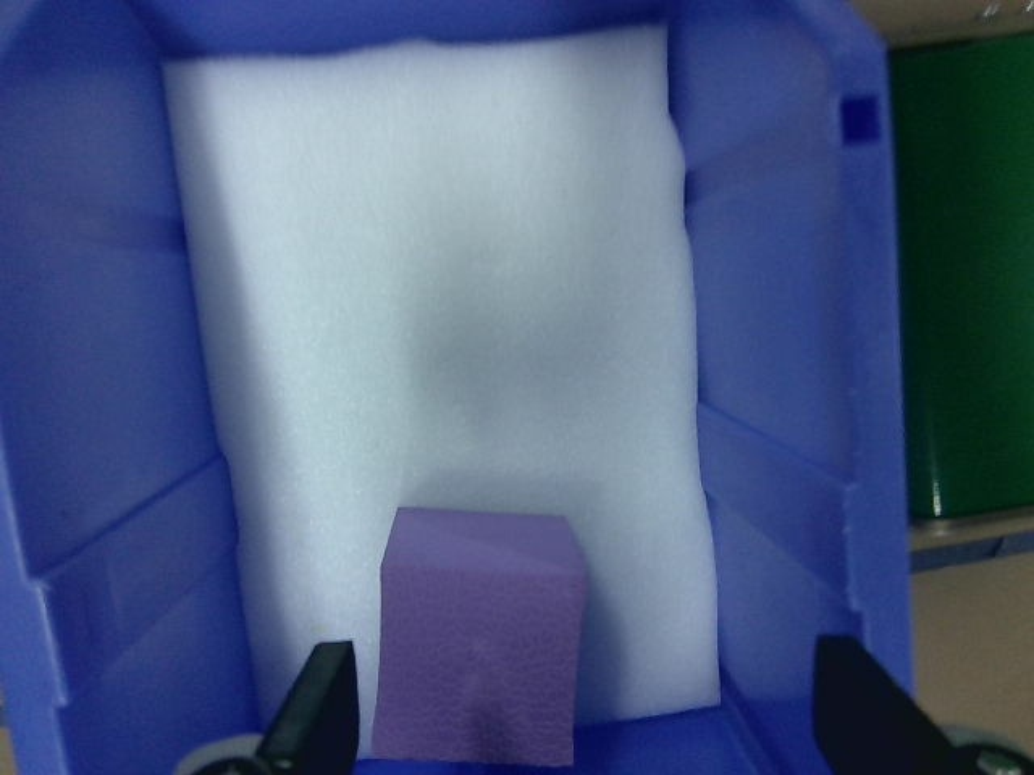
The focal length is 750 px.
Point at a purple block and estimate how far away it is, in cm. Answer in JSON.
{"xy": [477, 657], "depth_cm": 21.8}
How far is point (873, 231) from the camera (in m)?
0.16
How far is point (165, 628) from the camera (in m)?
0.21
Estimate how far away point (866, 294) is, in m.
0.16
